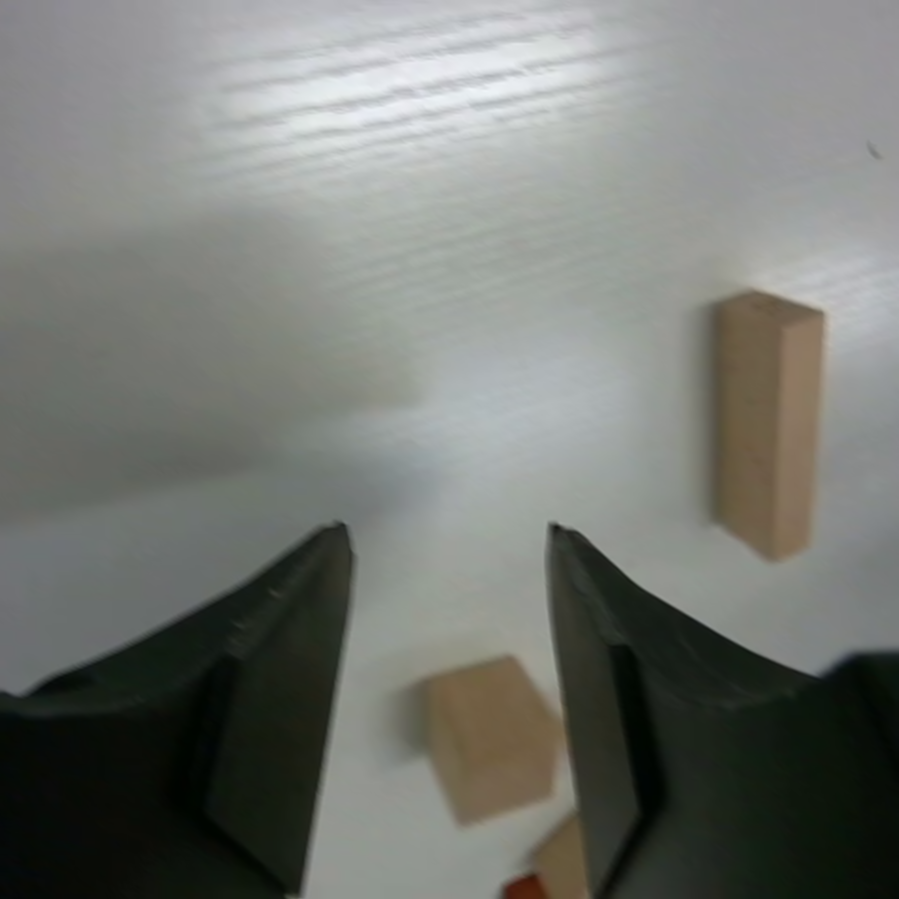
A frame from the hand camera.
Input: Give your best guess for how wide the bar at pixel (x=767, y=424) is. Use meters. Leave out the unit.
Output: 0.029
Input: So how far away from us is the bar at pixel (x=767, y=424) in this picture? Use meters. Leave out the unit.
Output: 0.195
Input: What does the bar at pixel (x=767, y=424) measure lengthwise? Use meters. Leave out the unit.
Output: 0.077
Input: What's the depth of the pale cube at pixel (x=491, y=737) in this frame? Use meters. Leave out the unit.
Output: 0.194
